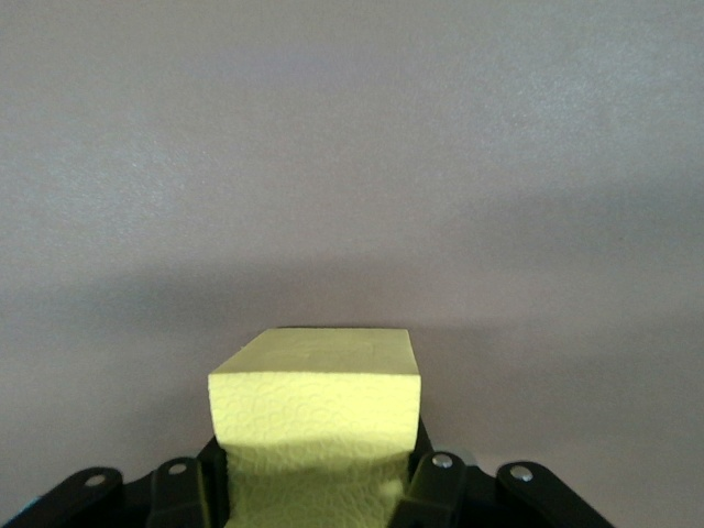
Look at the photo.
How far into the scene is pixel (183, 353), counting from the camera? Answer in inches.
7.5 inches from the camera.
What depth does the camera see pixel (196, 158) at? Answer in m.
It's about 0.178 meters away.
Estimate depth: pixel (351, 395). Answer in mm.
It's roughly 114 millimeters from the lens.
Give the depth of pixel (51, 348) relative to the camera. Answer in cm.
19.7 centimeters, roughly.
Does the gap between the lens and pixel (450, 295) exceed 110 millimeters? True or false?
true
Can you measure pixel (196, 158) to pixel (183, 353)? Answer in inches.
Roughly 3.4 inches.
